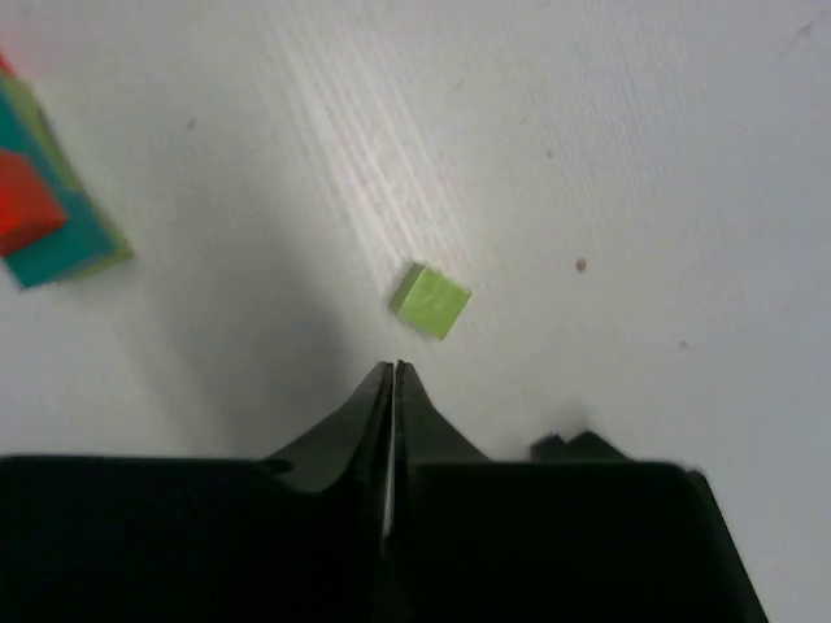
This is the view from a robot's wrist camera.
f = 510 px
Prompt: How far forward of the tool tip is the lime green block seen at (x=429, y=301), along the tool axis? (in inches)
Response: ~2.4 inches

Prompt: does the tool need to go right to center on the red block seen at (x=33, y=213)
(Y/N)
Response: N

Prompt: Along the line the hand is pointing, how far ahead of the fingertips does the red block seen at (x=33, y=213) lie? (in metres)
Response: ~0.034 metres

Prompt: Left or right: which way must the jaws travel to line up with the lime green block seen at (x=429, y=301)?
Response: Right

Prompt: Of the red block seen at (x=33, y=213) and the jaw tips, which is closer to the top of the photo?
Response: The red block seen at (x=33, y=213)

